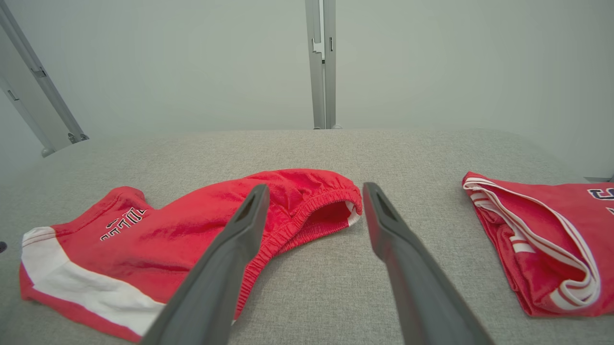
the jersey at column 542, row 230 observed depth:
9 in
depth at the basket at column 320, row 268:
not in frame
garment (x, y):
column 192, row 225
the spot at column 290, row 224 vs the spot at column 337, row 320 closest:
the spot at column 337, row 320
